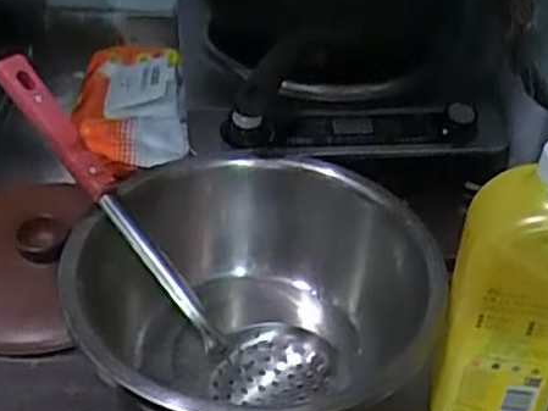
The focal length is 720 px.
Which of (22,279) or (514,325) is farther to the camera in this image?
(22,279)

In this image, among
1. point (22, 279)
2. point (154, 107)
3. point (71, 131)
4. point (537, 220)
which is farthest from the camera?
point (154, 107)

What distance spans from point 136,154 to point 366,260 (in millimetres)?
282

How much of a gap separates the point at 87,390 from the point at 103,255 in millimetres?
102

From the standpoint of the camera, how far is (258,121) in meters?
0.705

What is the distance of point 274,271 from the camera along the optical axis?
0.649 m

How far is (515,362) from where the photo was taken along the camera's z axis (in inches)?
19.09

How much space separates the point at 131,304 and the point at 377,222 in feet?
0.678

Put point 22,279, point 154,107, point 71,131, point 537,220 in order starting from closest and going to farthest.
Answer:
point 537,220
point 71,131
point 22,279
point 154,107

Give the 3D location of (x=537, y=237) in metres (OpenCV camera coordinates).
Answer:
(0.159, 0.019, 0.424)

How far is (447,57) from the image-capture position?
0.777m

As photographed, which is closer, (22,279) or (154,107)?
(22,279)

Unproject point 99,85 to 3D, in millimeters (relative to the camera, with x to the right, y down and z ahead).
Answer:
(-193, -133, 822)

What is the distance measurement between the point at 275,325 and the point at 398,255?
0.385 feet

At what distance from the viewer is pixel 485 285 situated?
0.454m

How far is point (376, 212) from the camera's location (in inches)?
22.98

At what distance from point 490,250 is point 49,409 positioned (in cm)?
33.4

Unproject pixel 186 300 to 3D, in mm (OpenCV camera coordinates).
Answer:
(-69, 75, 573)

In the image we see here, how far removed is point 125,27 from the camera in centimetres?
110.0

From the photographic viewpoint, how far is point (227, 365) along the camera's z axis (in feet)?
1.878

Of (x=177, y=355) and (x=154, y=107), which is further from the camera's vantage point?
(x=154, y=107)

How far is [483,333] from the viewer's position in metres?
0.475

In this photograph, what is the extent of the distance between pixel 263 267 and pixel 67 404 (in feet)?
0.662
